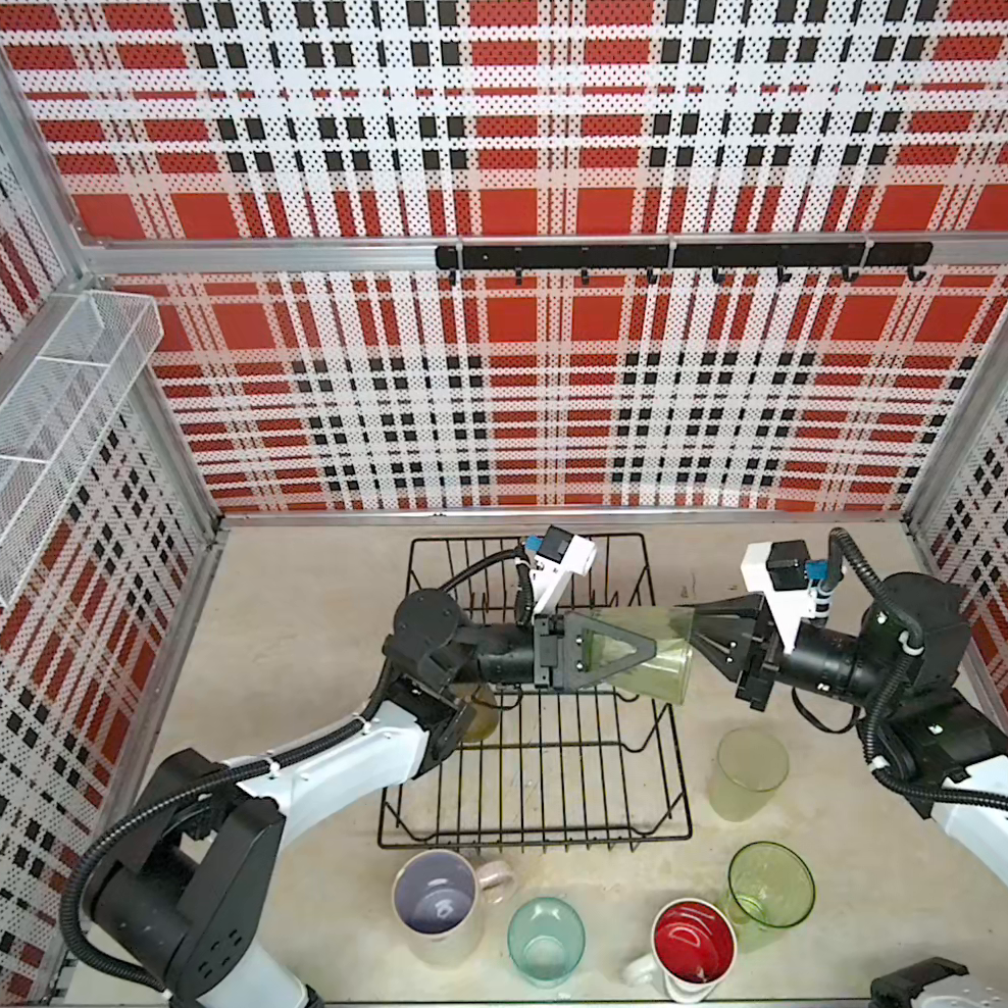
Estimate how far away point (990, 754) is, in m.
0.538
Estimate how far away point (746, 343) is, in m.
1.044
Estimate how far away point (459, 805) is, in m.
0.898
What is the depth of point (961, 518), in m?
1.161
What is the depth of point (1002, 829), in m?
0.498
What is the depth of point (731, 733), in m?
0.855
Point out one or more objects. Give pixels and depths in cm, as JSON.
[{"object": "amber textured glass cup", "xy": [482, 723], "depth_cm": 94.1}, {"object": "pale green frosted glass", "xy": [740, 787], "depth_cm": 82.9}, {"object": "green ribbed glass cup", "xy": [674, 630], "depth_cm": 68.2}, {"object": "black wire dish rack", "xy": [600, 765], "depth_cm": 92.9}]
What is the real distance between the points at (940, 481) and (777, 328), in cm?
39.2
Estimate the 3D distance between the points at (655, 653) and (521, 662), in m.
0.118
